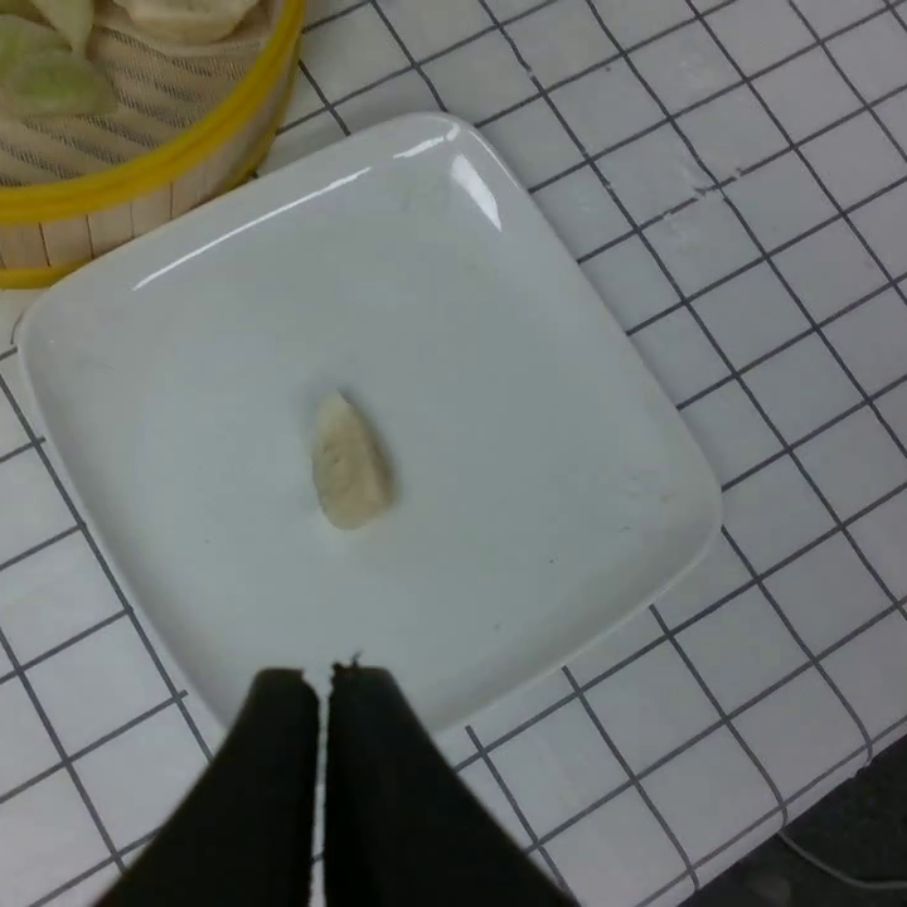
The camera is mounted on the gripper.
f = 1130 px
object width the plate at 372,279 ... 9.3 inches.
